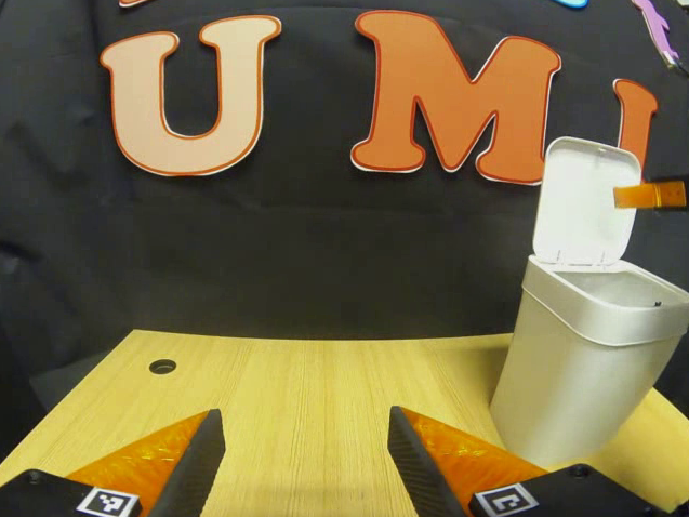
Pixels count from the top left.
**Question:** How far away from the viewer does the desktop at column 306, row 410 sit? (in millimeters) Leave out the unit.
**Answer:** 479

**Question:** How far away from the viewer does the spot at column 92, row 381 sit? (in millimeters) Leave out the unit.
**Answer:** 440

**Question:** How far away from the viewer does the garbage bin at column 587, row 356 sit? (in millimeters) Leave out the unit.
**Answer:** 281

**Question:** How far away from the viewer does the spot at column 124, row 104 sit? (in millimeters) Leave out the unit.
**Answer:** 408

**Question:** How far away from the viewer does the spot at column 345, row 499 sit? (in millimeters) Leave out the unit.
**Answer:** 317

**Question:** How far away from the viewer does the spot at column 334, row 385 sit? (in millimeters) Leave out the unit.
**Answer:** 545

